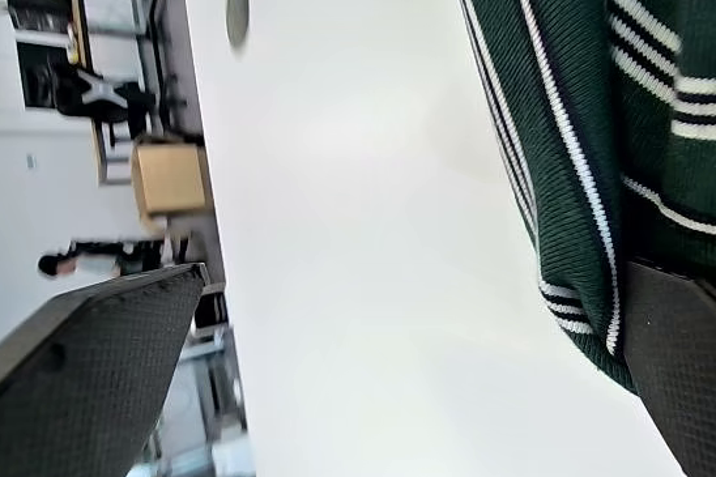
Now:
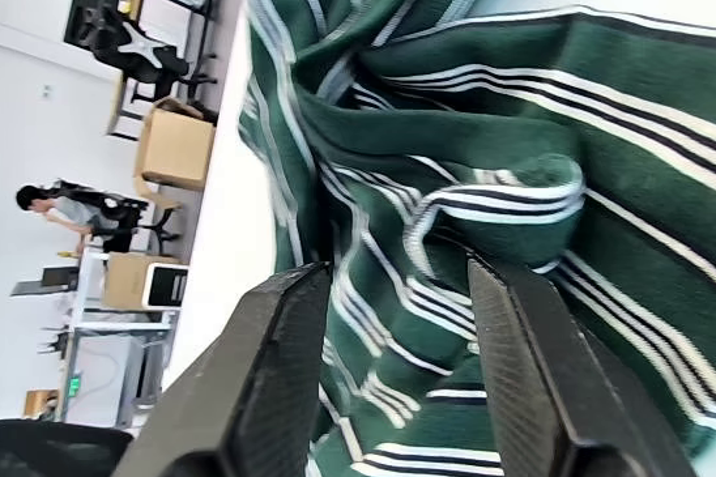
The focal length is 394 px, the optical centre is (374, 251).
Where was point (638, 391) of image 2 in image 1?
on the gripper
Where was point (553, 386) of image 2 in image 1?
on the gripper
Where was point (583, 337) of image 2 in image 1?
on the gripper
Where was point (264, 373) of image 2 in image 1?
on the gripper
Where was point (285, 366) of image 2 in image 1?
on the gripper
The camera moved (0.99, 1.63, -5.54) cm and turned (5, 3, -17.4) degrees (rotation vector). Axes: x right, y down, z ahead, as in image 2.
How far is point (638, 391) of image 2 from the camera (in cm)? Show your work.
In image 1: it moves with the camera, so can't triangulate
Estimated depth ≈ 5.7 cm
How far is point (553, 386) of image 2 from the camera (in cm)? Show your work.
In image 1: it moves with the camera, so can't triangulate
Estimated depth ≈ 5.6 cm
